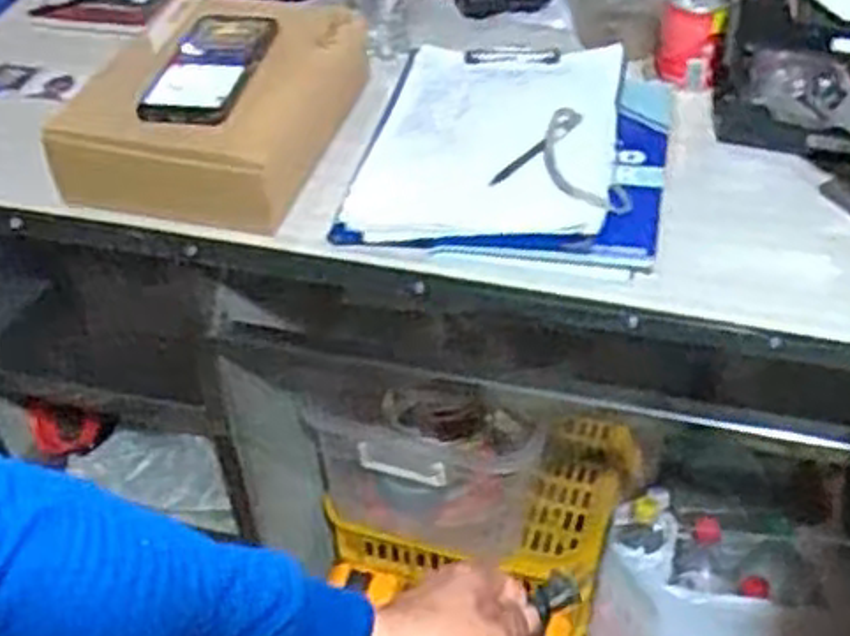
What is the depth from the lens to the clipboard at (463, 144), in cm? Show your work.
Edge pixels: (349, 184), (612, 184)
Physical span across the line of sight ≈ 24.5 cm
Apparent span = 612 - 349 = 263 px
Focal length ≈ 1110 px
Depth = focal length · physical span / apparent span = 1110 · 24.5 / 263 = 103.4 cm
